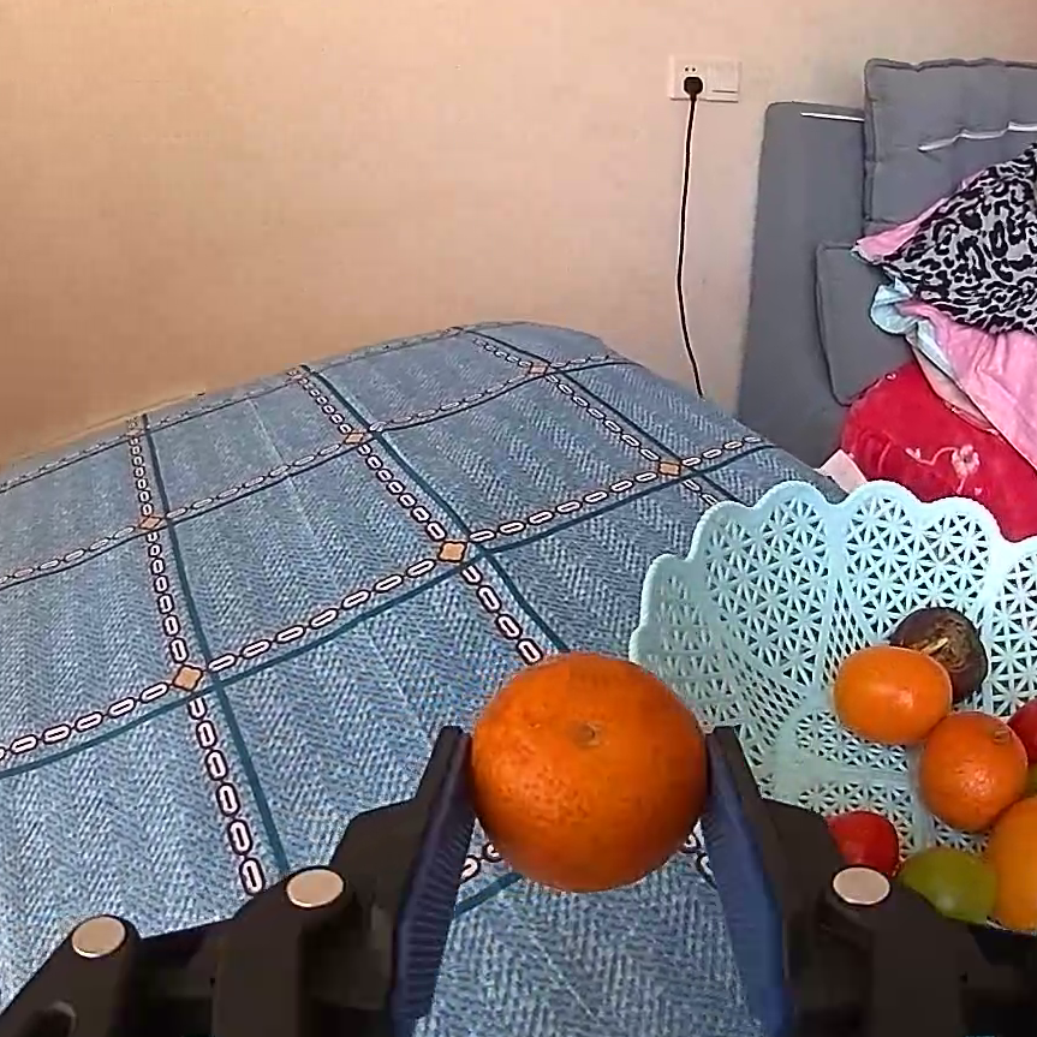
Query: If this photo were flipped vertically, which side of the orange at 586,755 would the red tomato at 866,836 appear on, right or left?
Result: Right
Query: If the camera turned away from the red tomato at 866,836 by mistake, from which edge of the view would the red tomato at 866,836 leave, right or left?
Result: Right
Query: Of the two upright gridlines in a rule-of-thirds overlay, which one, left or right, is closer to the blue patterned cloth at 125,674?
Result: Left
